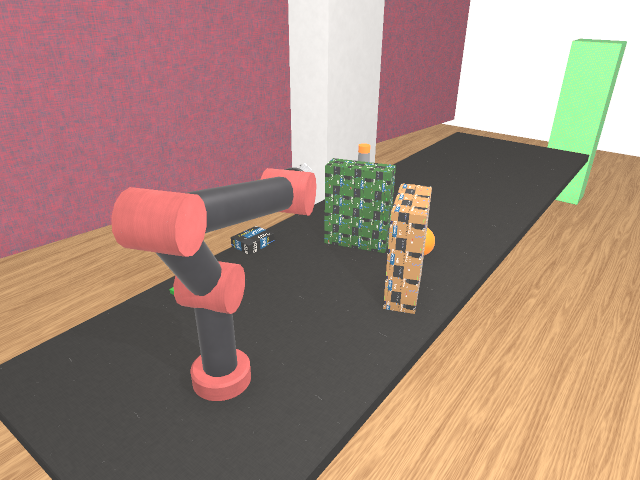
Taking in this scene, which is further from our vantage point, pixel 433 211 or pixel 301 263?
pixel 433 211

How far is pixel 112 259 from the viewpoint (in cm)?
271.7

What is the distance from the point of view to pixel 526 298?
94.18 inches

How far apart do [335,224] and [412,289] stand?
322 mm

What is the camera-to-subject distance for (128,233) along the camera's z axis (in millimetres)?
525

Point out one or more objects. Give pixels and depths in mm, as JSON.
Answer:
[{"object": "box", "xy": [358, 204], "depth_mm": 1138}]

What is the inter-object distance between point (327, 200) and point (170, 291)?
42.2cm

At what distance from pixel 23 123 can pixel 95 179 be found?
50.1 centimetres

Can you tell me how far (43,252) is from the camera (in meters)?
2.785

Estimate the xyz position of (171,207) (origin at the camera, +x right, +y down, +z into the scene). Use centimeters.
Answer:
(-16.1, -3.5, 51.4)

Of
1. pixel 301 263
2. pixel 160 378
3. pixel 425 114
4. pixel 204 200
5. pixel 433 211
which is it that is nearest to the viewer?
pixel 204 200

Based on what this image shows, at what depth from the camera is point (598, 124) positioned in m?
3.168

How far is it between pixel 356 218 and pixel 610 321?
67.77 inches

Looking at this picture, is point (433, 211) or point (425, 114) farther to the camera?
point (425, 114)

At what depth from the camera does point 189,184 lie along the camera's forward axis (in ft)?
11.259

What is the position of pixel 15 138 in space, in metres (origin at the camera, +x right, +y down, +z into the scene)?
(-1.649, -0.550, 2.572)

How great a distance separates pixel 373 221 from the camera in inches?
45.05

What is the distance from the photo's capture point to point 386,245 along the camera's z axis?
1.182 m
